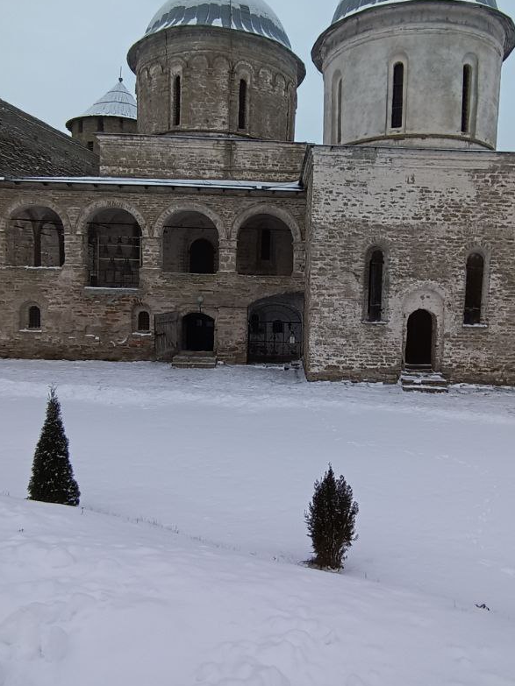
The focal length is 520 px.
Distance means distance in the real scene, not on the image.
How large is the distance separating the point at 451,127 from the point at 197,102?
8950 millimetres

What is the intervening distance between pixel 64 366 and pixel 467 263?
36.4ft

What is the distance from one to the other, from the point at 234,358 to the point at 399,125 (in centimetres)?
808

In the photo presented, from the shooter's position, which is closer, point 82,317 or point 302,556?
point 302,556

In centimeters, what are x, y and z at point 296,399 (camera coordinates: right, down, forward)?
(84, 119, 1111)

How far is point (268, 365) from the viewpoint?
15.5 m

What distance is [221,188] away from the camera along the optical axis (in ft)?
48.3

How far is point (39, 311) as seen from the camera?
15.8 m

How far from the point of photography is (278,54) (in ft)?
60.0

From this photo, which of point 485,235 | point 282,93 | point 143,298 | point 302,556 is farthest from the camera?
point 282,93

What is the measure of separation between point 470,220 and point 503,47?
5.69m

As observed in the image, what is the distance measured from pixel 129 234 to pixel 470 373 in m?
12.8

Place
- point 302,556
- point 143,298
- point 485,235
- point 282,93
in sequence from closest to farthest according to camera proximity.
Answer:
point 302,556, point 485,235, point 143,298, point 282,93

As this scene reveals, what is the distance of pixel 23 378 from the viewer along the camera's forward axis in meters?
12.7

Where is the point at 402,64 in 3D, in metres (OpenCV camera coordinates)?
(3.88, -7.50, 13.22)

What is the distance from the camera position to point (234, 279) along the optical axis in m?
15.3

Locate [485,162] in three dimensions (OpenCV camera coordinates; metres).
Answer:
(5.63, -4.46, 12.15)

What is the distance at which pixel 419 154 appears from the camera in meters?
12.2

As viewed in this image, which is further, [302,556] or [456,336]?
[456,336]

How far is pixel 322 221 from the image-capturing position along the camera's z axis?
41.2 feet

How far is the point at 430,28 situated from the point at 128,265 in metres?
12.3

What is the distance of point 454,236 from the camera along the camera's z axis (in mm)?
12432

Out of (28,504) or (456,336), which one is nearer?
(28,504)
